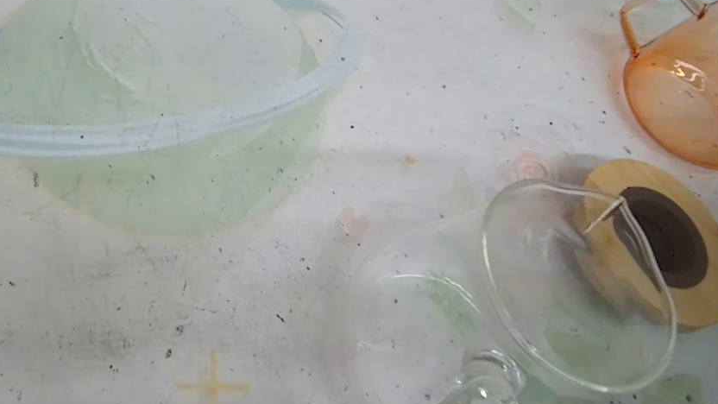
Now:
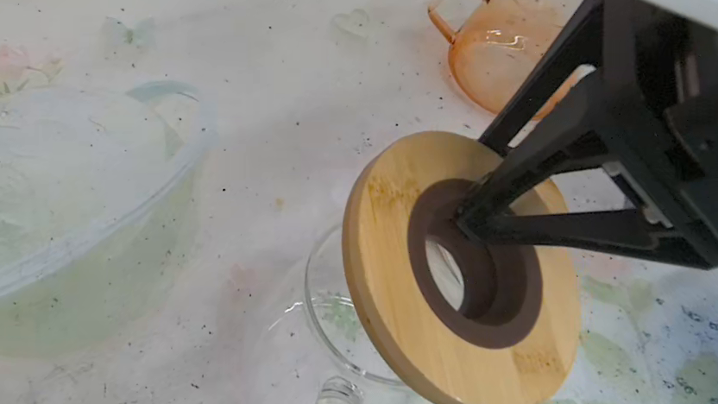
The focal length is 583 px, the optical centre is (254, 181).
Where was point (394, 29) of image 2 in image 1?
[567, 25]
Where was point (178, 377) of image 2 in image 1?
[264, 302]
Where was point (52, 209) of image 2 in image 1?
[169, 84]
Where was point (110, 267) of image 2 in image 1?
[216, 163]
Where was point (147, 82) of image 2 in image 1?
out of view
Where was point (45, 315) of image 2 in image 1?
[138, 189]
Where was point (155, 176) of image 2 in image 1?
[283, 88]
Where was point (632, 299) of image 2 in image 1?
out of view
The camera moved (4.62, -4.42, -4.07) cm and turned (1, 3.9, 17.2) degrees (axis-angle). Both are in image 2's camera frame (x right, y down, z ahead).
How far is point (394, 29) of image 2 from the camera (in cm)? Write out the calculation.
Match in image 1: (567, 25)
Lens distortion: small, but non-square pixels can throw off triangulation
Estimated depth ≈ 51.9 cm
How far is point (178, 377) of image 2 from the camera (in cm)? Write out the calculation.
Match in image 1: (264, 302)
Lens distortion: small, but non-square pixels can throw off triangulation
Estimated depth ≈ 33.5 cm
